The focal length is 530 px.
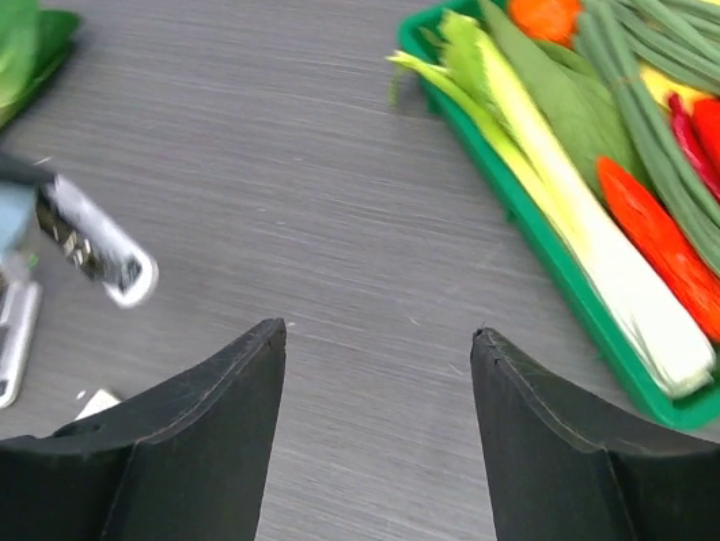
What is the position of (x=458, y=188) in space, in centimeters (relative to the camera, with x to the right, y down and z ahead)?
(8.3, -6.9, 44.3)

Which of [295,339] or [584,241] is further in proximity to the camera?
[295,339]

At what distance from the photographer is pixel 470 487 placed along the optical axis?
355mm

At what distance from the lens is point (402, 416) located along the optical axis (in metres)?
0.38

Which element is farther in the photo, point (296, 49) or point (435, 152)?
point (296, 49)

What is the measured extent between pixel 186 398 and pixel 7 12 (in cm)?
57.3

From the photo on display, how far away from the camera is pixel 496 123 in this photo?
14.77 inches

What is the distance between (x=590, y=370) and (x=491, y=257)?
0.11 meters

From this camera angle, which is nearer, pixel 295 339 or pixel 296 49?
pixel 295 339

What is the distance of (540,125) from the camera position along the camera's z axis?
355 mm

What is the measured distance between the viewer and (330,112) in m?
0.49

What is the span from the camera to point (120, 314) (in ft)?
1.46

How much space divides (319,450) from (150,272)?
0.576 feet

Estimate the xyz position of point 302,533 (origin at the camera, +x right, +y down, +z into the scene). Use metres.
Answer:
(-0.039, 0.178, 0.360)

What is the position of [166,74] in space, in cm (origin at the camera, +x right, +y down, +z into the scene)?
(-19.4, -19.7, 54.1)

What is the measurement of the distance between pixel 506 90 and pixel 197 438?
13.46 inches

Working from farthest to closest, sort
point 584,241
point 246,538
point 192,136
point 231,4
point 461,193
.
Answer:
point 231,4
point 192,136
point 461,193
point 584,241
point 246,538

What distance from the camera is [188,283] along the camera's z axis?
446 millimetres

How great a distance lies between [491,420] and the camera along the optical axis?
119 mm

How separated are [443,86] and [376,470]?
28.4cm

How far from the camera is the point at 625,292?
13.01 inches

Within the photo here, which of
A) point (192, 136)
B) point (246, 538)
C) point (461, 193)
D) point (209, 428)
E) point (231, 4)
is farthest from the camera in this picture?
point (231, 4)

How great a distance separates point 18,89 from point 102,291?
22.5 centimetres
